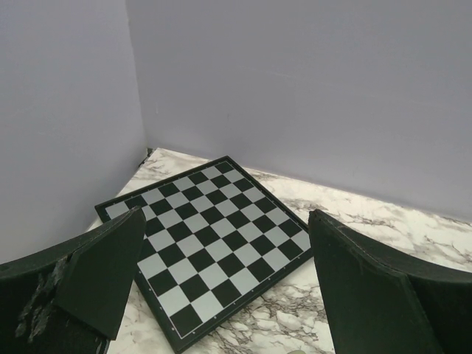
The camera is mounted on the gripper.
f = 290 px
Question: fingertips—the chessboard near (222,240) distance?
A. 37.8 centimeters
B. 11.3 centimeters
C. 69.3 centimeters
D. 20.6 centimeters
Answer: A

